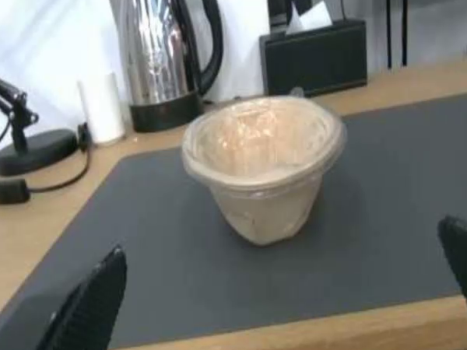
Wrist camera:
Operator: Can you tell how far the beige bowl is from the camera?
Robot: The camera is 41.0 cm from the beige bowl.
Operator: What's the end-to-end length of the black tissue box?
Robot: close to 20.0 cm
